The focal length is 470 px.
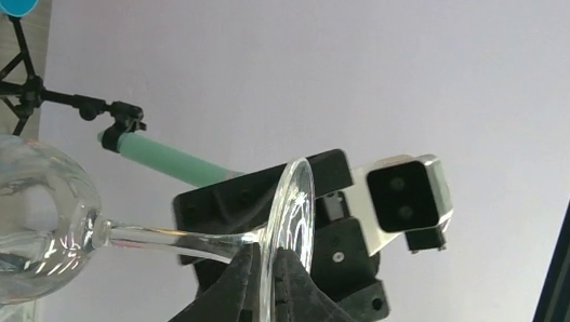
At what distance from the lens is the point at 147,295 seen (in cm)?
85.0

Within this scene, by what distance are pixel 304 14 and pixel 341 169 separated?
57.0 centimetres

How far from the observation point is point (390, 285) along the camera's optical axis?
844 mm

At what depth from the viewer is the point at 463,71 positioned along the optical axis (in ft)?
2.611

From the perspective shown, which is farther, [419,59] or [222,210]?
[419,59]

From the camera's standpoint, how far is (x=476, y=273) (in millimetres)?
842

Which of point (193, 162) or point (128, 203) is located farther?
point (128, 203)

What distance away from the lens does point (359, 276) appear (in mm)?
277

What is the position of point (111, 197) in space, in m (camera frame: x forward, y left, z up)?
(0.817, 0.307, -0.064)

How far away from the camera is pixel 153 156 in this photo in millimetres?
563

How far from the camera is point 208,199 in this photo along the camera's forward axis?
24.7 centimetres

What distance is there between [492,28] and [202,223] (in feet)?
2.348

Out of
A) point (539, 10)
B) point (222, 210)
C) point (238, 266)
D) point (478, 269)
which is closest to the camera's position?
point (238, 266)

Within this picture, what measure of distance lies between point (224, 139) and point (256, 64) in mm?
139

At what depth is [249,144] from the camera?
811 mm

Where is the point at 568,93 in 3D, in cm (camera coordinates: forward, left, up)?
(80.1, -47.5, 11.3)

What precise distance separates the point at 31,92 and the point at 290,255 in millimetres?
582

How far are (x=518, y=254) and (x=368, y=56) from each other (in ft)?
1.457

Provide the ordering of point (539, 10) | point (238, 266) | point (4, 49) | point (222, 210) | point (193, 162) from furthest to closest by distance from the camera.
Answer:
1. point (539, 10)
2. point (4, 49)
3. point (193, 162)
4. point (222, 210)
5. point (238, 266)

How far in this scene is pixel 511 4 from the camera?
782 mm

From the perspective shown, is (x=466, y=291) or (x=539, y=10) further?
(x=466, y=291)

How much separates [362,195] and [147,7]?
0.622m

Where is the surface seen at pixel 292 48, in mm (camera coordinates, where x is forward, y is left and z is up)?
(791, -12, 187)
